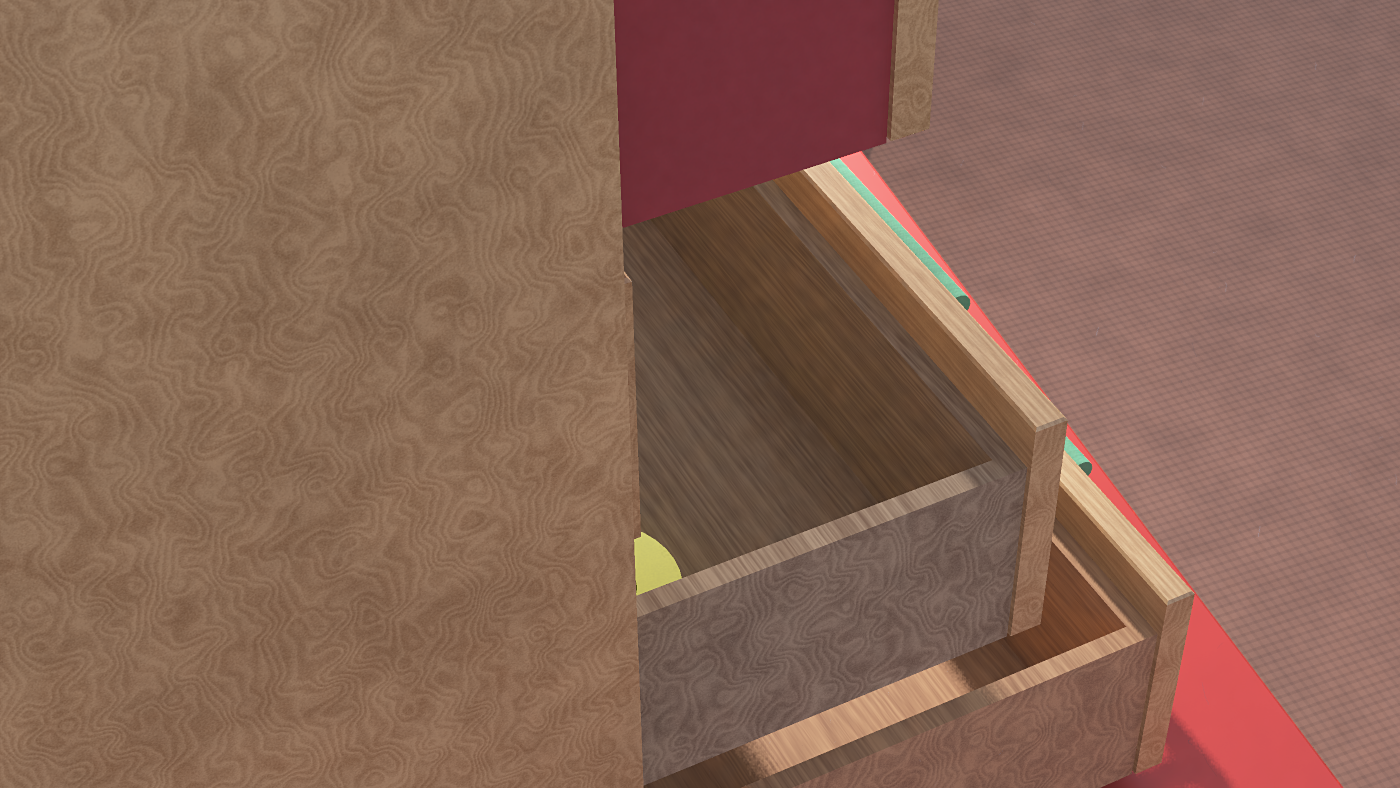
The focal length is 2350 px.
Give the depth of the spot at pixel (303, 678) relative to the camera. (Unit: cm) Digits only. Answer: 61.1
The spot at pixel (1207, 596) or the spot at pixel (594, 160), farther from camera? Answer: spot at pixel (1207, 596)
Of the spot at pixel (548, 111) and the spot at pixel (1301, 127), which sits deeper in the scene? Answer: spot at pixel (1301, 127)
